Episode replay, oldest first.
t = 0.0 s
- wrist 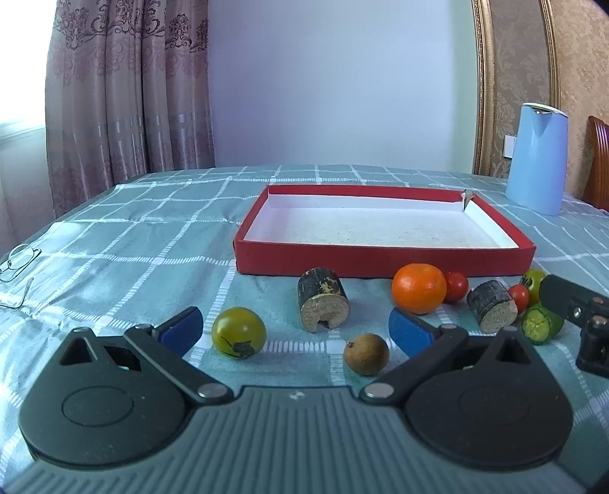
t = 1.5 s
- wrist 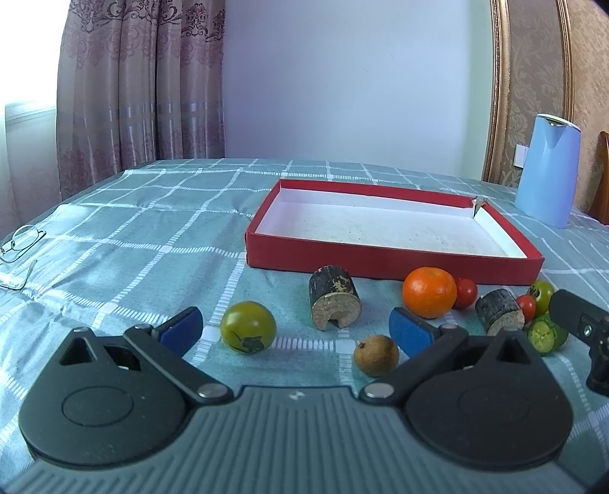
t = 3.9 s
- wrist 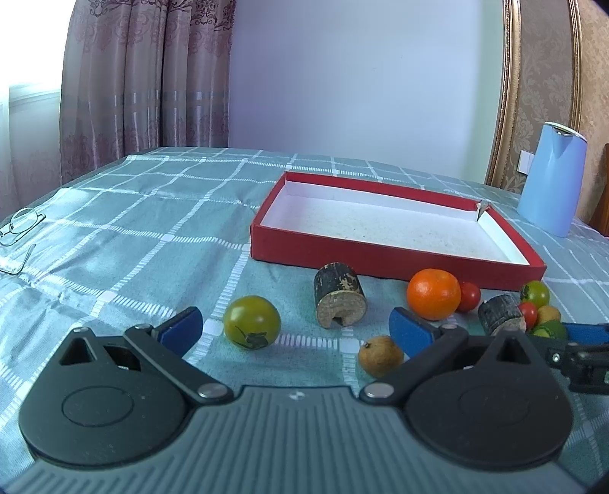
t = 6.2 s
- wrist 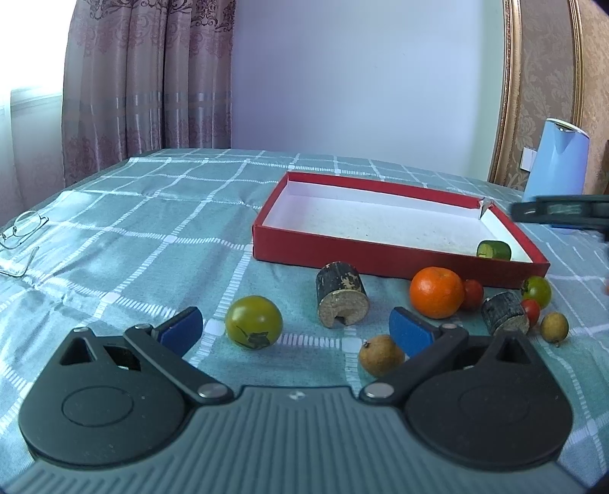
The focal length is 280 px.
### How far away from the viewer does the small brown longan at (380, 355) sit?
The z-distance from the camera to the small brown longan at (380, 355) is 0.140 m.

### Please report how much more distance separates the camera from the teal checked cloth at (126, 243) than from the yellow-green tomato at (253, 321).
The front-to-back separation from the yellow-green tomato at (253, 321) back to the teal checked cloth at (126, 243) is 0.103 m.

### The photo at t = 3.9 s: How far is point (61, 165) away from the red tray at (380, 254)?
Point (61, 165) and the red tray at (380, 254) sit about 0.835 m from each other.

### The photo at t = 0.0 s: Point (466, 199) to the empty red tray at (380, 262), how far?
The estimated distance from the empty red tray at (380, 262) to point (466, 199) is 0.258 m.

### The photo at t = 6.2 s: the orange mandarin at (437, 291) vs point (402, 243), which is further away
Seen from the camera, of the orange mandarin at (437, 291) and point (402, 243) the further one is point (402, 243).

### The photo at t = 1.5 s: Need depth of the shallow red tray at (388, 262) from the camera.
The depth of the shallow red tray at (388, 262) is 0.228 m.

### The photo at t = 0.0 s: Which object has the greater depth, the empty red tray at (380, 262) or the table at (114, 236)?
As for the empty red tray at (380, 262) and the table at (114, 236), the farther away is the table.

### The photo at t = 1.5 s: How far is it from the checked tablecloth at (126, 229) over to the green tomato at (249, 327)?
The actual distance between the checked tablecloth at (126, 229) and the green tomato at (249, 327) is close to 0.252 m.

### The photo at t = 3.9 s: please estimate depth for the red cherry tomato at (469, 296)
The red cherry tomato at (469, 296) appears at a camera distance of 0.193 m.

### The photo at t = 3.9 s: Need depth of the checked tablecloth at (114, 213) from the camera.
From the lens, the checked tablecloth at (114, 213) is about 0.305 m away.

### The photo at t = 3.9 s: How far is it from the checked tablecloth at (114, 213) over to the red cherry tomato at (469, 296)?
In the real scene, the checked tablecloth at (114, 213) and the red cherry tomato at (469, 296) are separated by 0.393 m, point to point.

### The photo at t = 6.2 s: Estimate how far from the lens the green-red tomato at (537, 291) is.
The distance between the camera and the green-red tomato at (537, 291) comes out to 0.185 m.

